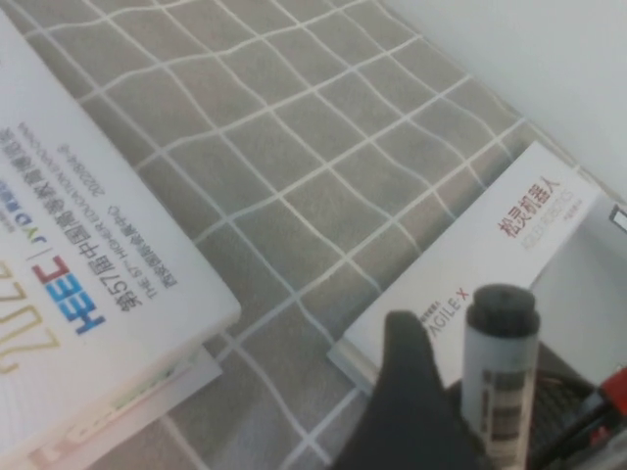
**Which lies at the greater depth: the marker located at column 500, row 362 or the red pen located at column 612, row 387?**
the red pen

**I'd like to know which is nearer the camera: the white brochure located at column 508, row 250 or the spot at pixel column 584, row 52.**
the white brochure located at column 508, row 250

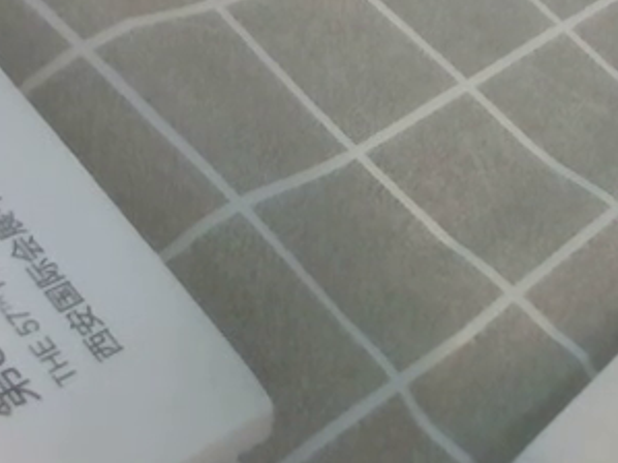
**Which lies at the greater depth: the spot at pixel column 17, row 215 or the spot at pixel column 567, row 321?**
the spot at pixel column 567, row 321

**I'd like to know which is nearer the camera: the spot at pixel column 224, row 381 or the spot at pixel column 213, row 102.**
the spot at pixel column 224, row 381

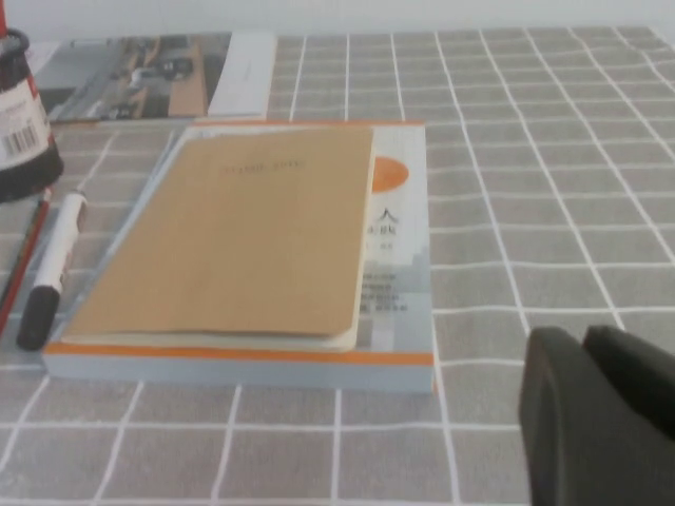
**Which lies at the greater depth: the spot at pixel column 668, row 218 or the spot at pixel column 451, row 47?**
the spot at pixel column 451, row 47

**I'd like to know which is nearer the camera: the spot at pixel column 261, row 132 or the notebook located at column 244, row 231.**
the notebook located at column 244, row 231

